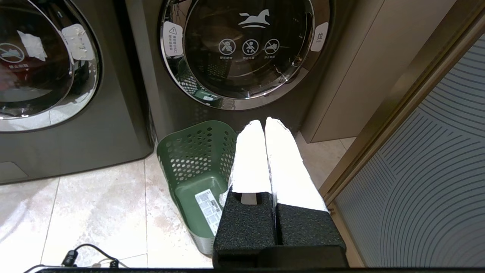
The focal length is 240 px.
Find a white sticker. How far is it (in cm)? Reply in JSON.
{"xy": [172, 29], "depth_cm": 65.2}
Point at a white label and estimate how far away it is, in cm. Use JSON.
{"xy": [74, 33], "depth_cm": 62.2}
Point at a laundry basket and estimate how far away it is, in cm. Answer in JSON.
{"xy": [196, 150], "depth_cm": 93.9}
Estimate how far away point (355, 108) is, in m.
1.063
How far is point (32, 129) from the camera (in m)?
0.783
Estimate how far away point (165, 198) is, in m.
0.995
